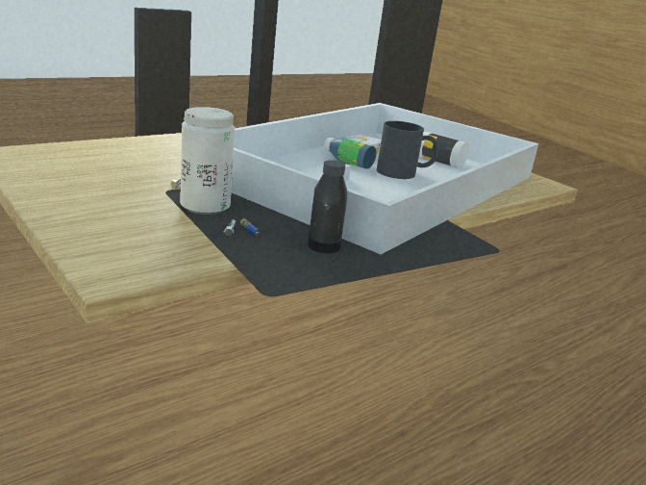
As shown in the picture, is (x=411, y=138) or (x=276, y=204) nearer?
(x=276, y=204)

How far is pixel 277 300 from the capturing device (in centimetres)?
212.1

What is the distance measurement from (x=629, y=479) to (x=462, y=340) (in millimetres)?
638

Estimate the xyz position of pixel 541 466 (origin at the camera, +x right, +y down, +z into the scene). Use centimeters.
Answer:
(54.5, 55.7, 153.8)

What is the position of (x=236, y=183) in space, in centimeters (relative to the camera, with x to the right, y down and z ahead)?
(-14.6, -9.9, 102.4)

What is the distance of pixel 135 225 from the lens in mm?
872

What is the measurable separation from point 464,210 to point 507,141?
0.326 m

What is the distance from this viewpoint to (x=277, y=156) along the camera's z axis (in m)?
1.243

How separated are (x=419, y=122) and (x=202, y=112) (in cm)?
68.3

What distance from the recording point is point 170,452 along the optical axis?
4.674 ft

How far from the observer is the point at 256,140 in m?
1.176

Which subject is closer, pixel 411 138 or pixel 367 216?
pixel 367 216

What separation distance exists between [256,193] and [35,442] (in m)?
0.875

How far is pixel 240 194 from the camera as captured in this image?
1024 millimetres

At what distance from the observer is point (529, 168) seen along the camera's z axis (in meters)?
1.307

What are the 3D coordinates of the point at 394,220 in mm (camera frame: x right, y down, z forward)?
(103, -31, 879)

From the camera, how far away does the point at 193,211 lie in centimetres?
93.1

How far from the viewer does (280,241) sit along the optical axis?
881 millimetres

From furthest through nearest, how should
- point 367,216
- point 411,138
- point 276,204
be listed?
point 411,138 → point 276,204 → point 367,216

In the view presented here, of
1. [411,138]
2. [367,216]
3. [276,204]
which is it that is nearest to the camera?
[367,216]

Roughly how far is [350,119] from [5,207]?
0.768 metres

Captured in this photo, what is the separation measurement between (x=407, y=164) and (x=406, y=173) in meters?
0.020

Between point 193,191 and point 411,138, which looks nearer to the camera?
point 193,191
